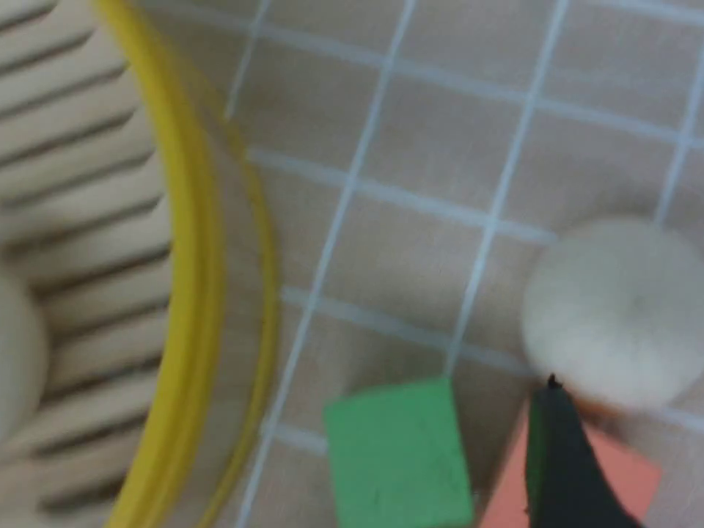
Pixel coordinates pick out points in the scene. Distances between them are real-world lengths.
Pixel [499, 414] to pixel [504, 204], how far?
0.068 metres

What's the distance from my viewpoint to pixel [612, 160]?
0.215 metres

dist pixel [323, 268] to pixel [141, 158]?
0.069 metres

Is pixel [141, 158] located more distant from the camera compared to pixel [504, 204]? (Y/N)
N

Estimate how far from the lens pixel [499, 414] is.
0.206 metres

